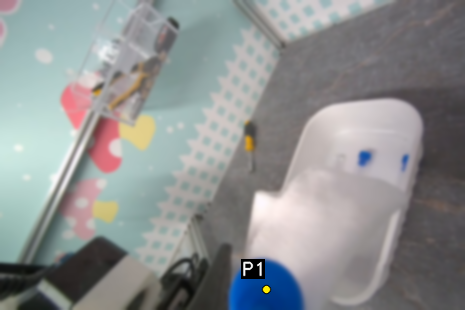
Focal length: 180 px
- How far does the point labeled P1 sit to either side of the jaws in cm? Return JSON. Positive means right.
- {"right_cm": 0.7}
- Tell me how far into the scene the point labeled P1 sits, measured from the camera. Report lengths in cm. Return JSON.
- {"result_cm": 6.7}
